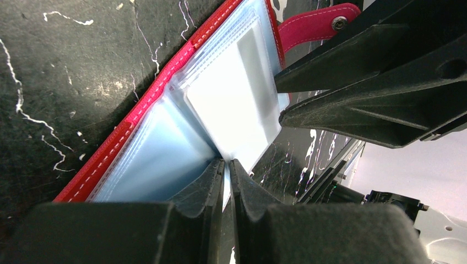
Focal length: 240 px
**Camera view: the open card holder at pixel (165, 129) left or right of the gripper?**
Left

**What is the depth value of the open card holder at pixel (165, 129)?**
About 0.109 m

